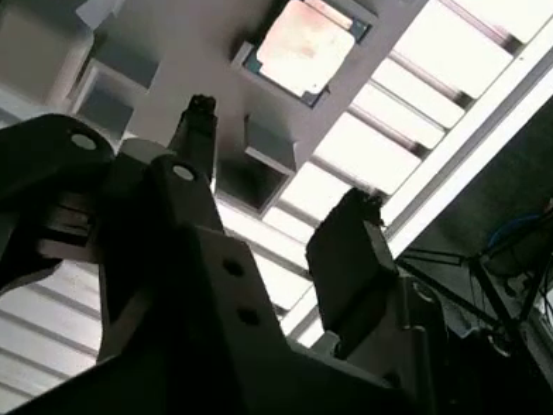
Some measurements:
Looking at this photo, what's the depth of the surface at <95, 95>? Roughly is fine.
13 inches

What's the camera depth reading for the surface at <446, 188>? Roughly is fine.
15 inches

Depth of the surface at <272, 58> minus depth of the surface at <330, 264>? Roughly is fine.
6 inches

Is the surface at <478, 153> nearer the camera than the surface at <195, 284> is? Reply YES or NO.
NO

